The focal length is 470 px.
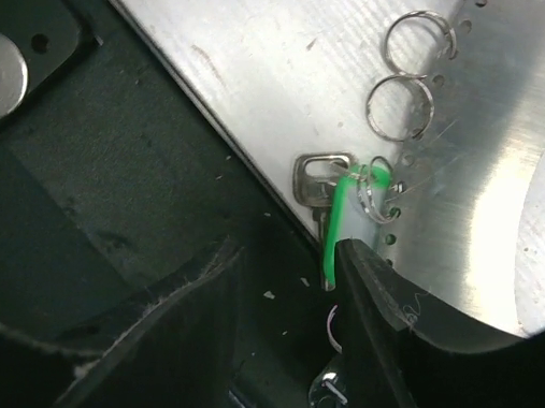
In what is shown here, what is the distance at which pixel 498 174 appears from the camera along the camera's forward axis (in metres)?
0.165

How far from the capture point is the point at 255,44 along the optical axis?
0.161 metres

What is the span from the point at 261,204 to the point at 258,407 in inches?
3.34

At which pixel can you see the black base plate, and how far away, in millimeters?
[113,155], 172 millimeters

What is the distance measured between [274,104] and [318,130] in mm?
18

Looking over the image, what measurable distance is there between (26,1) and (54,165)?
5.6 centimetres

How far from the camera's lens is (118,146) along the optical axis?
17.1cm

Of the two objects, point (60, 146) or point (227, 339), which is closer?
point (227, 339)

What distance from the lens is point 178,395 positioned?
0.077 metres

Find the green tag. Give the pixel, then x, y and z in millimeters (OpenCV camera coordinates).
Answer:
(342,224), at (26, 8, 172)

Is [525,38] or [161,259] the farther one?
[161,259]

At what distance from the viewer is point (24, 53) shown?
15.9cm

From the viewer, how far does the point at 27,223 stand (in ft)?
0.587

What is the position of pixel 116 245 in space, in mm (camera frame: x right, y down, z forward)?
(-58, 15, 179)

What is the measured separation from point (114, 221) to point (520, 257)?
0.503 feet

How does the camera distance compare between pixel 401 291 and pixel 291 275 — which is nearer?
pixel 401 291

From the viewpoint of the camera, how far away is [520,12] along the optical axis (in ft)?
0.499

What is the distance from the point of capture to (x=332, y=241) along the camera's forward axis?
0.567ft

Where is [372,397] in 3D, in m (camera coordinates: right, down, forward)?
(0.018, 0.034, 0.083)
